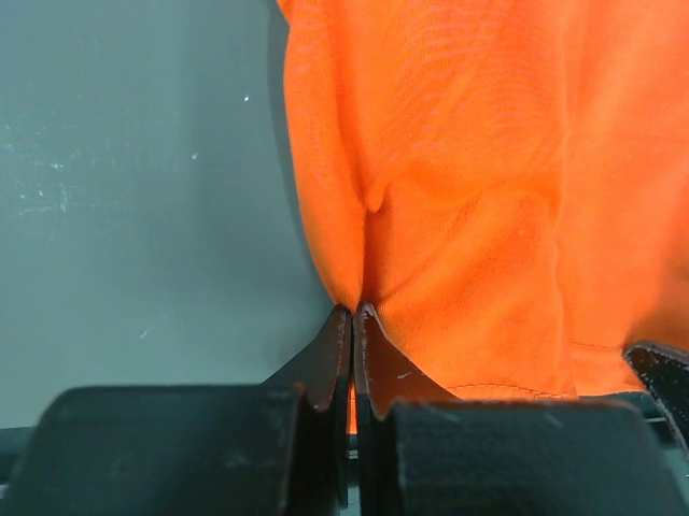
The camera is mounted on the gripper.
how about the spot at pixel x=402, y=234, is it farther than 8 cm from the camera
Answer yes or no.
yes
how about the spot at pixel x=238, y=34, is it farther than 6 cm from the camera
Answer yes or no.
yes
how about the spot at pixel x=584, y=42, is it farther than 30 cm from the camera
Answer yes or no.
no
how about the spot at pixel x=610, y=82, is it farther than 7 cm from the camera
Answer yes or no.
yes
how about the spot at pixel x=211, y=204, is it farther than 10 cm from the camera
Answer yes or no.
yes
